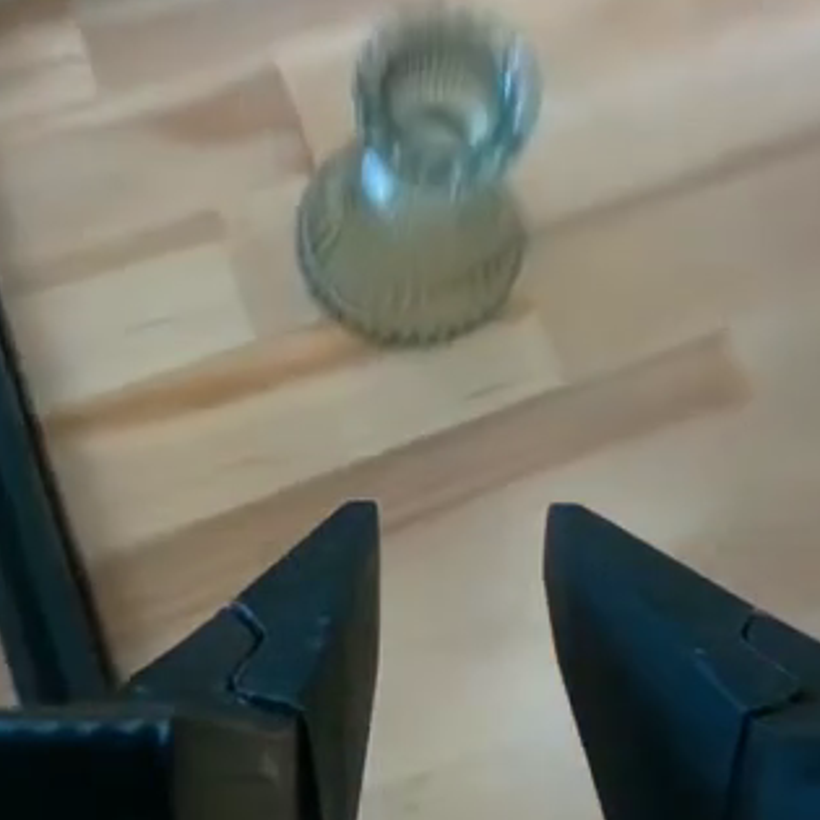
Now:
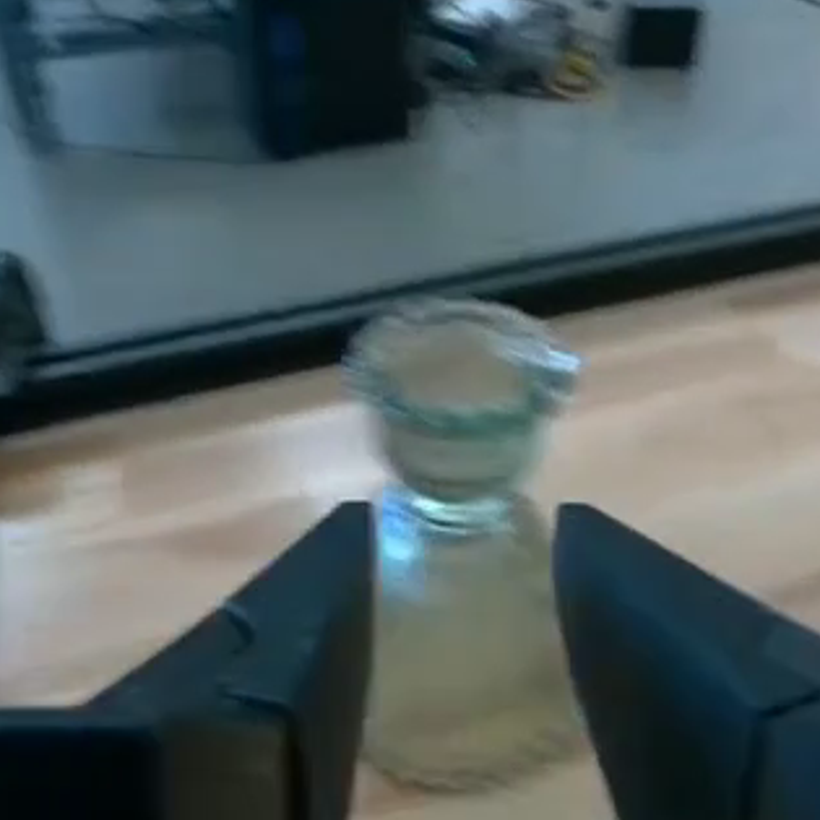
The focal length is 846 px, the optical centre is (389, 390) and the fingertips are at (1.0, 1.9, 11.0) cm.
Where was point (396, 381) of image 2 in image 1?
[381, 91]
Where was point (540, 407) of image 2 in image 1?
[508, 142]
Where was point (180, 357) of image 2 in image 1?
out of view
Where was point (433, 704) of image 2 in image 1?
[398, 290]
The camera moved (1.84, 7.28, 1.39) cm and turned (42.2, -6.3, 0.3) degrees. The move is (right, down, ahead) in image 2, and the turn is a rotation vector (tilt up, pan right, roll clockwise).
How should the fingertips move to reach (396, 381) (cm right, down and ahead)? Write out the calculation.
Match in image 1: (381, 91)
Lens distortion: small
Corrected for the turn = (381, 91) rotated by (-42.2, 6.3, -0.3) degrees = (480, 745)
Shift in y = 745 - 381 = 364 px
Pixels from centre = 745 - 390 = 355 px
Depth = (focal length * move down - pixels from centre * move ahead) / shift = (846 * 7.28 - 355 * 1.39) / 364 = (6158.88 - 493.45) / 364 = 5665.43 / 364 = 15.6 cm
Right of the camera = (x - centre x) * depth / focal length = (396 - 389) * 15.6 / 846 = 0.1 cm
Down from the camera = (y - centre y) * depth / focal length = (381 - 390) * 15.6 / 846 = -0.2 cm
Offset = (right, down, depth) - fingertips = (0.1, -0.2, 15.6) - (1.0, 1.9, 11.0) = (-0.9, -2.1, 4.6) cm
If I closed now, would that point be between the fingertips? no
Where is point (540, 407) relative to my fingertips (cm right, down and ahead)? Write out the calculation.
Match in image 1: (508, 142)
Lens distortion: small
Corrected for the turn = (508, 142) rotated by (-42.2, 6.3, -0.3) degrees = (621, 802)
Shift in y = 802 - 407 = 395 px
Pixels from centre = 802 - 390 = 412 px
Depth = (focal length * move down - pixels from centre * move ahead) / shift = (846 * 7.28 - 412 * 1.39) / 395 = (6158.88 - 572.68) / 395 = 5586.2 / 395 = 14.1 cm
Right of the camera = (x - centre x) * depth / focal length = (540 - 389) * 14.1 / 846 = 2.5 cm
Down from the camera = (y - centre y) * depth / focal length = (407 - 390) * 14.1 / 846 = 0.3 cm
Offset = (right, down, depth) - fingertips = (2.5, 0.3, 14.1) - (1.0, 1.9, 11.0) = (1.5, -1.6, 3.1) cm
If I closed now, would that point be between the fingertips? no
